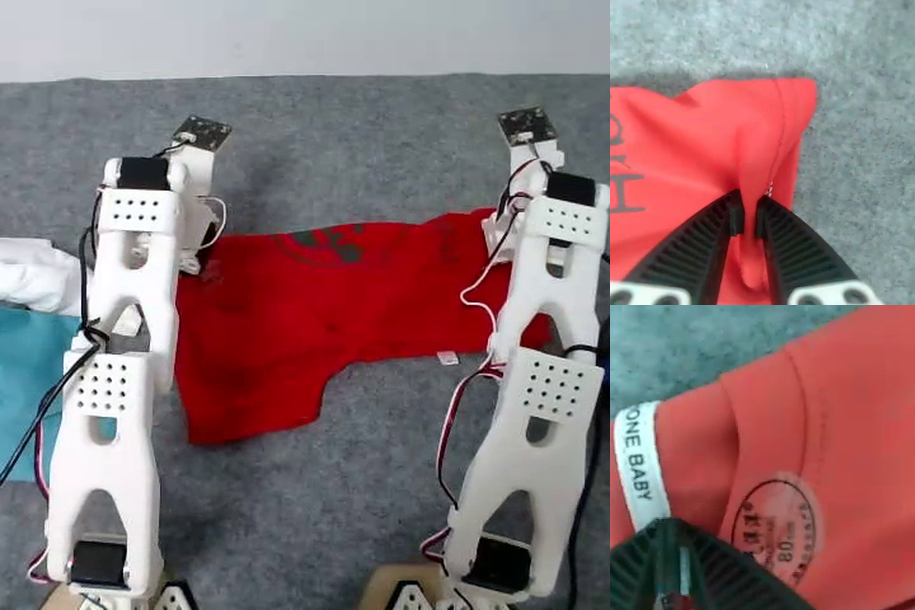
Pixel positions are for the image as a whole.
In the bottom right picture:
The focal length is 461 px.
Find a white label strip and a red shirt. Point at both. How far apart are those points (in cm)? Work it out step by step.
White label strip: pixel (635, 463), depth ≈ 11.5 cm
Red shirt: pixel (870, 463), depth ≈ 11.4 cm
Offset across the image ≈ 5.8 cm
Depth offset = 11.5 − 11.4 = 0.1 cm
Total distance = √(offset across the image² + depth offset²) = √(5.8² + 0.1²) = 5.8 cm
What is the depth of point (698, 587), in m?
0.105
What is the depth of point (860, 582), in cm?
11.8
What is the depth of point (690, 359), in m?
0.123
